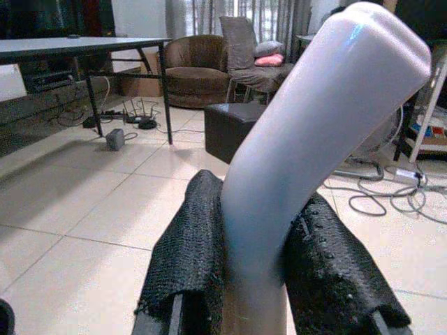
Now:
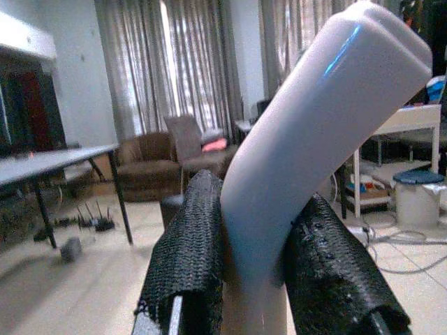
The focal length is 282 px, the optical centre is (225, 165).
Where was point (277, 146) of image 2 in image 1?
moved
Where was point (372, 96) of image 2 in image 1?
moved
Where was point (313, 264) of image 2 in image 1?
on the gripper
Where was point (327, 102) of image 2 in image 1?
moved
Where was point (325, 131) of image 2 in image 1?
moved
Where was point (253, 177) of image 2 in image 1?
moved
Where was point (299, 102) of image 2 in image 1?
moved
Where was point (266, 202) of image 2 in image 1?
moved
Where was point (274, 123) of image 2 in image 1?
moved
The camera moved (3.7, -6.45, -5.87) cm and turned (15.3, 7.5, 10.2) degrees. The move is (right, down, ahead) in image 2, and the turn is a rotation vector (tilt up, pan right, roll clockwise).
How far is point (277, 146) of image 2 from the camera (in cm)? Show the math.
Match in image 1: it moved, so can't triangulate
Estimated depth ≈ 6.6 cm
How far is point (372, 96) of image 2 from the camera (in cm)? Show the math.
Match in image 1: it moved, so can't triangulate
Estimated depth ≈ 6.3 cm
